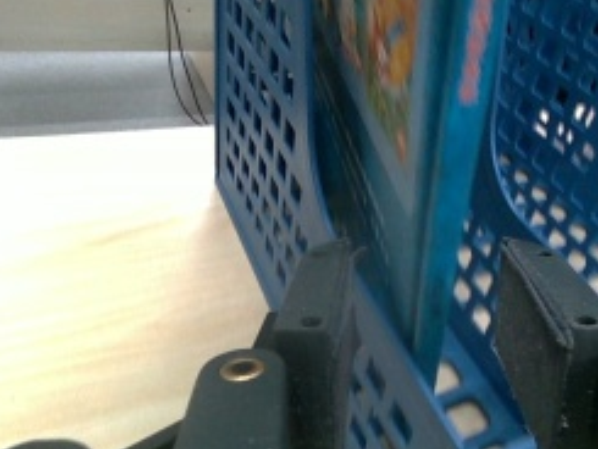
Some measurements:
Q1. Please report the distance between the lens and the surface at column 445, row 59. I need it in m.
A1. 0.106m.

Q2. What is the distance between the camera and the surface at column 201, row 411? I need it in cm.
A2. 6.2cm.

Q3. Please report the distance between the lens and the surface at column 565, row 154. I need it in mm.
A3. 279mm.

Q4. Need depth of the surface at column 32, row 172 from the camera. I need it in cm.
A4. 34.1cm.

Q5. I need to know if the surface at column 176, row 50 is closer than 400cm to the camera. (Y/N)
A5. Y.

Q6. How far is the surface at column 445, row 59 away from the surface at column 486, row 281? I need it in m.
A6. 0.210m.

